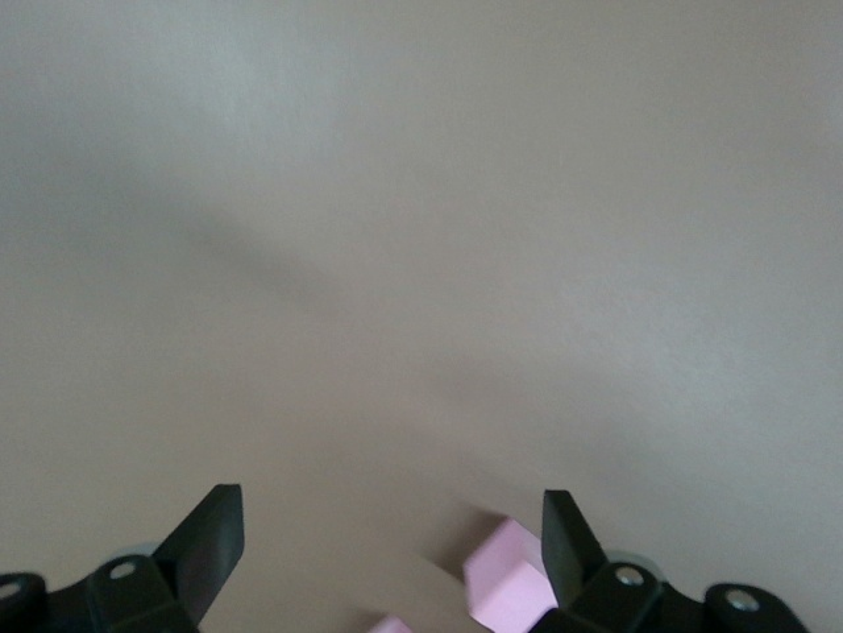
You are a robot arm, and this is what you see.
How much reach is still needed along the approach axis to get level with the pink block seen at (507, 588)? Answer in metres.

Around 0.192m to go.

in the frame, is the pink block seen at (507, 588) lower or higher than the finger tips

In the frame, the pink block seen at (507, 588) appears lower than the finger tips.

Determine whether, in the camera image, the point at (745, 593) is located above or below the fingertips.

In the camera image, the point at (745, 593) is below the fingertips.

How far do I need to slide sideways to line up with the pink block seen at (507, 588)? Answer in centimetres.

Roughly 7.0cm to the right for the pink block seen at (507, 588).

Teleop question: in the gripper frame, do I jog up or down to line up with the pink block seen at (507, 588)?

In the end effector's frame, pointing straight at the pink block seen at (507, 588) requires the gripper to move down.

